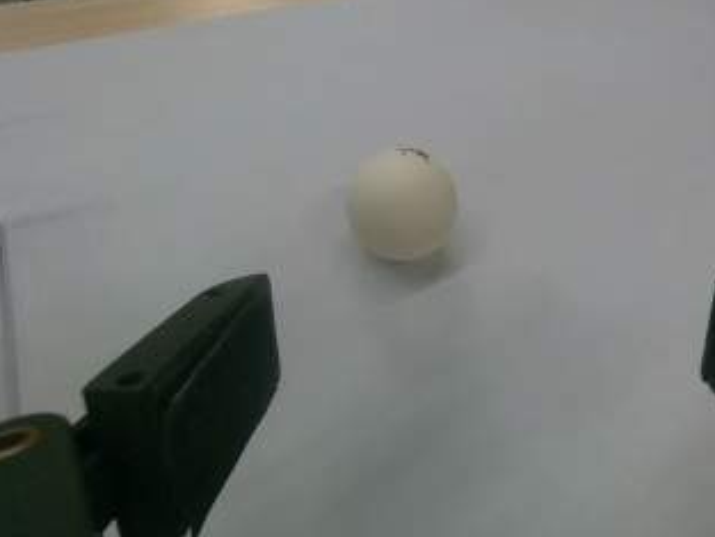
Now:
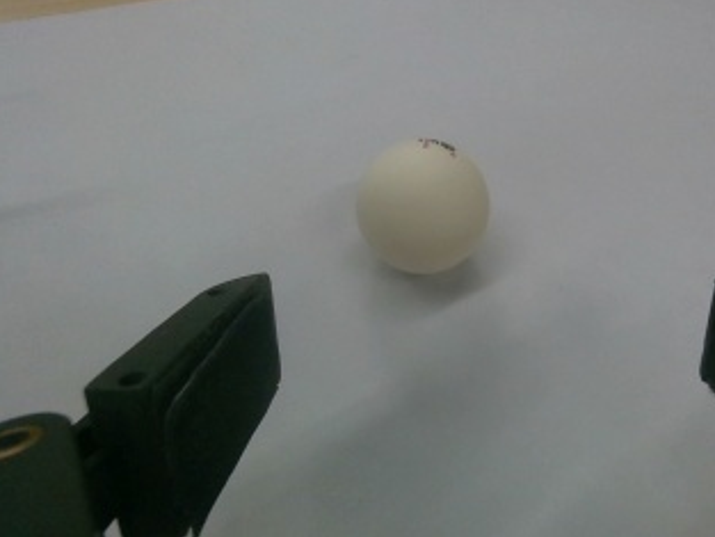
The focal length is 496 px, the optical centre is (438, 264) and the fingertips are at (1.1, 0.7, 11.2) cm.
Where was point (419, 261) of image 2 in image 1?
[400, 258]
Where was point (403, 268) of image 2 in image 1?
[387, 262]
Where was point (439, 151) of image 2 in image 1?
[415, 158]
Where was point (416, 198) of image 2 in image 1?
[397, 198]
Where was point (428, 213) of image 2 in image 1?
[406, 212]
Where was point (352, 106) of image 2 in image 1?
[340, 120]
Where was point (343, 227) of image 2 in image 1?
[336, 227]
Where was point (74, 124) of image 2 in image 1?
[91, 139]
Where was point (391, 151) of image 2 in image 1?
[375, 159]
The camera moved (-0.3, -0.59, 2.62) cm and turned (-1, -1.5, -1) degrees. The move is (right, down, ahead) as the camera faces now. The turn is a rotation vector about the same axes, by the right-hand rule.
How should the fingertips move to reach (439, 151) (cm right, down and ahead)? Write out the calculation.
Match in image 1: (415, 158)
Lens distortion: small
Corrected for the turn = (415, 158) rotated by (1, 1.5, 1) degrees = (430, 149)
Disparity in x = 430 - 439 = -9 px, too small to triangulate
Depth ≈ 13.6 cm
Right of the camera = (x - centre x) · depth / focal length = (439 - 438) · 13.6 / 496 = 0.0 cm
Down from the camera = (y - centre y) · depth / focal length = (151 - 264) · 13.6 / 496 = -3.1 cm
From the fingertips = (right, down, depth) - fingertips = (0.0, -3.1, 13.6) - (1.1, 0.7, 11.2) = (-1.1, -3.8, 2.4) cm
Would the fingertips close on that exact spot? no
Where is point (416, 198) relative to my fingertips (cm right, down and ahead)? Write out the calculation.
Match in image 1: (397, 198)
Lens distortion: small
Corrected for the turn = (397, 198) rotated by (1, 1.5, 1) degrees = (411, 189)
Disparity in y = 189 - 198 = -9 px, too small to triangulate
Depth ≈ 13.2 cm
Right of the camera = (x - centre x) · depth / focal length = (416 - 438) · 13.2 / 496 = -0.6 cm
Down from the camera = (y - centre y) · depth / focal length = (198 - 264) · 13.2 / 496 = -1.8 cm
From the fingertips = (right, down, depth) - fingertips = (-0.6, -1.8, 13.2) - (1.1, 0.7, 11.2) = (-1.7, -2.5, 2.0) cm
Would the fingertips close on that exact spot? no
